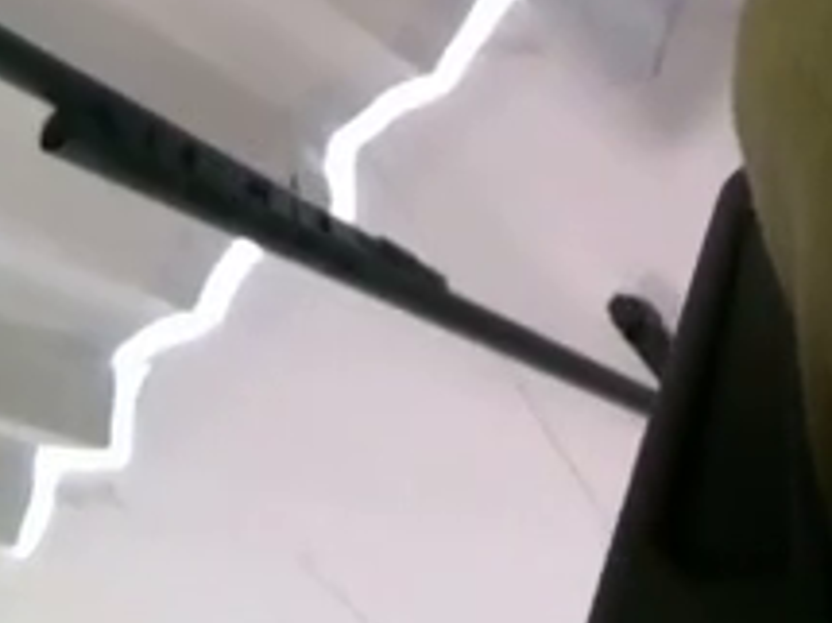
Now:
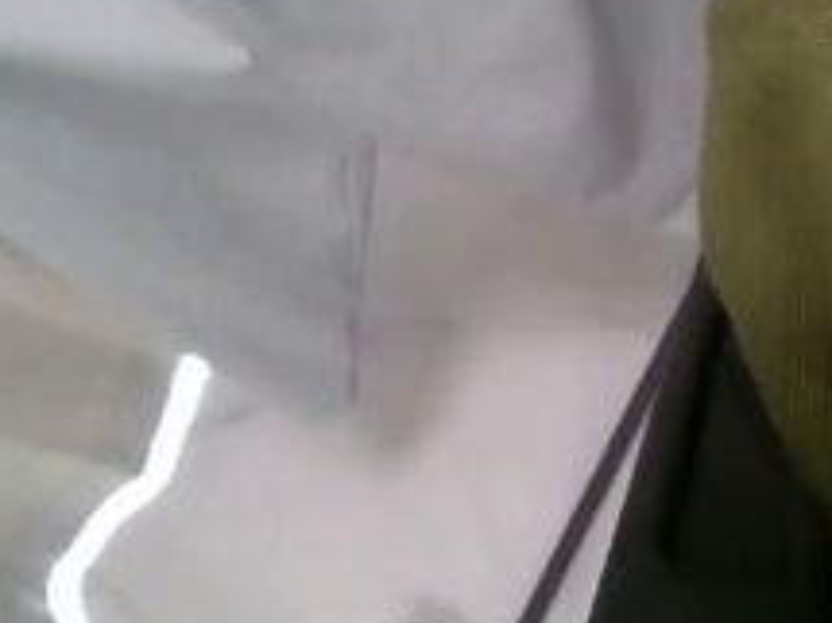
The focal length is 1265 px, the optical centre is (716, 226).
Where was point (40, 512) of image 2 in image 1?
[336, 79]
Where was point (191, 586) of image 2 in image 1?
[450, 190]
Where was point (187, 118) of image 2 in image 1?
out of view
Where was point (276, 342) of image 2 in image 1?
out of view
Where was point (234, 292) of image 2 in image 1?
out of view
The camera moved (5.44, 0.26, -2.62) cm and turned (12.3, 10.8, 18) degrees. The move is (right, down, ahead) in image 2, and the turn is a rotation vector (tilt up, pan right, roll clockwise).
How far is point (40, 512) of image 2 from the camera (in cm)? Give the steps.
In image 1: (336, 79)
Lens distortion: too large to triangulate
Estimated depth ≈ 139.1 cm
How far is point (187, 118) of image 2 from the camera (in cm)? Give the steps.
In image 1: out of view, so can't triangulate
Estimated depth ≈ 74.4 cm
